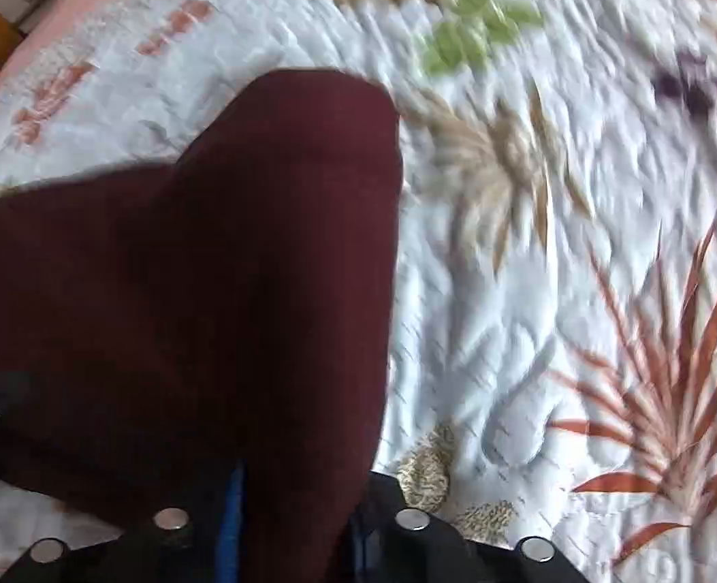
lens-to-pixel column 345, row 257 distance: 10.2 centimetres
relative depth pixel column 269, row 229 wrt pixel column 335, row 547: 2.6 centimetres
pixel column 564, row 379 distance from viewpoint: 11.2 centimetres
measured depth of pixel column 278, row 380: 9.8 centimetres
distant one of pixel column 468, row 28, pixel column 220, row 507: pixel column 468, row 28
pixel column 269, row 229 distance from pixel column 220, row 507: 6.8 centimetres
point-to-point distance pixel column 564, row 379–pixel column 335, row 547: 8.0 centimetres
